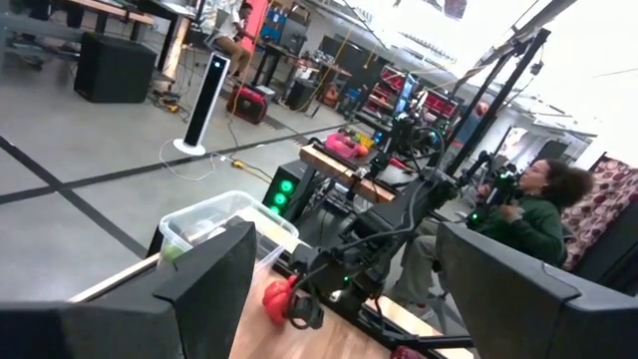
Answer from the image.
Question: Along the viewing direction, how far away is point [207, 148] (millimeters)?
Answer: approx. 3313 mm

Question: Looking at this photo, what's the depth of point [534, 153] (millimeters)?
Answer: approx. 4641 mm

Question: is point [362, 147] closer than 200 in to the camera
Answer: yes

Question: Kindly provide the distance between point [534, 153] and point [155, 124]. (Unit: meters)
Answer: approx. 4.983 m

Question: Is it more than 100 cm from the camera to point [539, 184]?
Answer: yes

